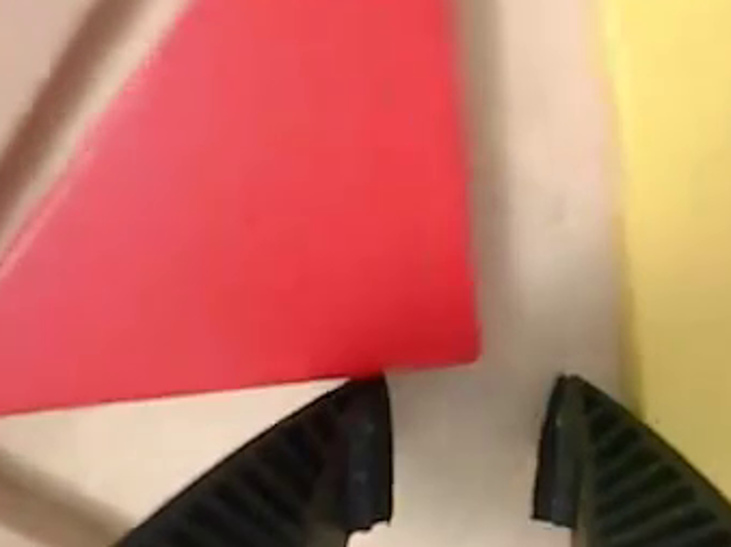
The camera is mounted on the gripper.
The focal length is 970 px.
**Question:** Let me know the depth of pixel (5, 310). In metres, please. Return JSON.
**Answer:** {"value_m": 0.116}

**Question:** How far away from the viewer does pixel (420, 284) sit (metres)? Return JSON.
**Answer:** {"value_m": 0.114}

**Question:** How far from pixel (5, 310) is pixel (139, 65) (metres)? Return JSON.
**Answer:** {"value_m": 0.032}

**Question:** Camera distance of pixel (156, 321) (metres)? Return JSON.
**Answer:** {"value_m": 0.116}

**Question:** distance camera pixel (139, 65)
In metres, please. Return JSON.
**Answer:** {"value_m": 0.111}

